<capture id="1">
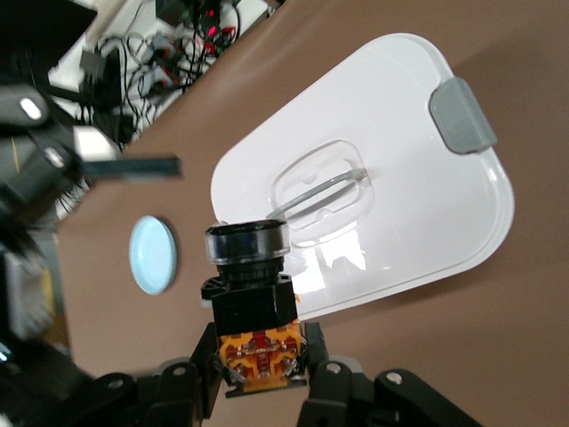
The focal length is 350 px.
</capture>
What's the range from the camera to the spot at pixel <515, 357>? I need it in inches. 15.2 inches
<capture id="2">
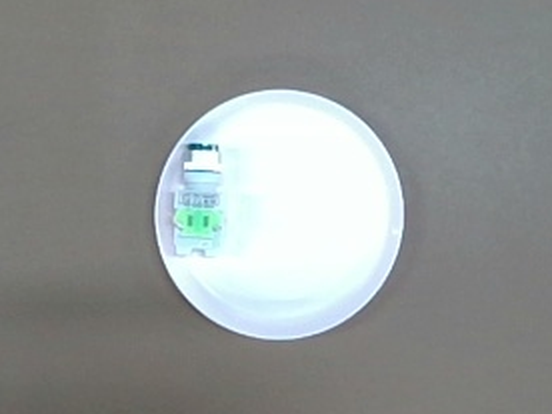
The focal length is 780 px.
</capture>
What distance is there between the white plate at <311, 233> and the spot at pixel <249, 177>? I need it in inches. 2.5 inches
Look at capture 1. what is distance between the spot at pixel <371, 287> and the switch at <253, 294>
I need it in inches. 8.9 inches
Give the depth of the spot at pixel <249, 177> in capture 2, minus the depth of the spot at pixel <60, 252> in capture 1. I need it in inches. -23.2 inches
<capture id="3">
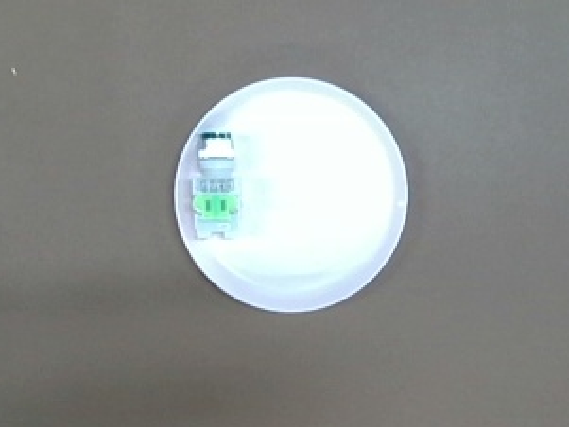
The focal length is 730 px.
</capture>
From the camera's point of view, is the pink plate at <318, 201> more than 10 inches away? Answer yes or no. yes
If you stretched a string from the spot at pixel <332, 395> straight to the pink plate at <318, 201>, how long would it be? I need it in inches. 6.5 inches
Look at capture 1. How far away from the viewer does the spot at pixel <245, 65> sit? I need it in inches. 25.4 inches
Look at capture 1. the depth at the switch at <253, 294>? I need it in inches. 5.2 inches
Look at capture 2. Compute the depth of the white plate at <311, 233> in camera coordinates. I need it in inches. 23.3 inches
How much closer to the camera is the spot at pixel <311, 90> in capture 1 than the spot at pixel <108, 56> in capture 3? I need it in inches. 8.5 inches
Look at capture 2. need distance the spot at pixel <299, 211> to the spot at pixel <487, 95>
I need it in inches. 6.4 inches
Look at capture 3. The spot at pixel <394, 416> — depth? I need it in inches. 23.9 inches
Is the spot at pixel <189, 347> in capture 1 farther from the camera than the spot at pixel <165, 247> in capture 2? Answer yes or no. yes
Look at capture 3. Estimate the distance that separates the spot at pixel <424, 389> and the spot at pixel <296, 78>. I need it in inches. 10.9 inches
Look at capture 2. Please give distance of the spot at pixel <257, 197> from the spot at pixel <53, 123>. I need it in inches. 6.5 inches
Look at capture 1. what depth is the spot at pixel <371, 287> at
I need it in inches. 13.1 inches
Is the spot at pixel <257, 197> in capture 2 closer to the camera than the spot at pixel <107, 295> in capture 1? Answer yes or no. yes
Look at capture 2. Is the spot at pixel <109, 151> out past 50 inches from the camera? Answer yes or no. no
